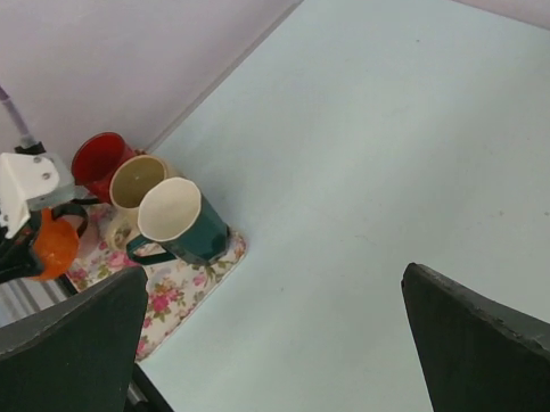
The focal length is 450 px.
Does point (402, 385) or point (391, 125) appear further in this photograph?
point (391, 125)

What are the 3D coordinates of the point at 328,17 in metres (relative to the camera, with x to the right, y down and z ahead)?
(0.090, -0.315, 0.756)

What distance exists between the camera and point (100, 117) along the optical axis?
0.72 metres

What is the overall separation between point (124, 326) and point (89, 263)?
583 mm

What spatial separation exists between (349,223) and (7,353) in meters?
0.51

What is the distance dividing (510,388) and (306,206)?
51.6 centimetres

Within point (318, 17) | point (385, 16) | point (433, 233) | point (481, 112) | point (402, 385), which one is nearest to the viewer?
point (402, 385)

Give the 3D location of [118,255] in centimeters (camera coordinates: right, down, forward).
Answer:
(-22.8, 7.3, 64.8)

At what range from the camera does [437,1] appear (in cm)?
69.5

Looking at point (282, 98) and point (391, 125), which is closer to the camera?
point (391, 125)

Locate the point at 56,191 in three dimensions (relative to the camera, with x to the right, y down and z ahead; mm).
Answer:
(-186, -12, 378)

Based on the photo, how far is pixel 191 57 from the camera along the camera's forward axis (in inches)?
30.57

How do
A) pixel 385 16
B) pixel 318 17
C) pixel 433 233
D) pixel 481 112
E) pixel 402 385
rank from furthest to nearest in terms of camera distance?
pixel 318 17, pixel 385 16, pixel 481 112, pixel 433 233, pixel 402 385

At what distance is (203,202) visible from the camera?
0.51 meters

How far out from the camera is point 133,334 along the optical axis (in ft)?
0.44

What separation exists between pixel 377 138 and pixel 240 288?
0.27m

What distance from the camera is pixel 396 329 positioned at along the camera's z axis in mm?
486

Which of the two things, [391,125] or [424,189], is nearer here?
[424,189]

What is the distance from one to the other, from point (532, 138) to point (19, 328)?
1.945 feet

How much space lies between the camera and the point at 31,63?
0.61 m

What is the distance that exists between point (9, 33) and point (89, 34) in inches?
4.06

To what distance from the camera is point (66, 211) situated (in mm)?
503

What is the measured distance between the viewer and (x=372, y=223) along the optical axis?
0.55 m
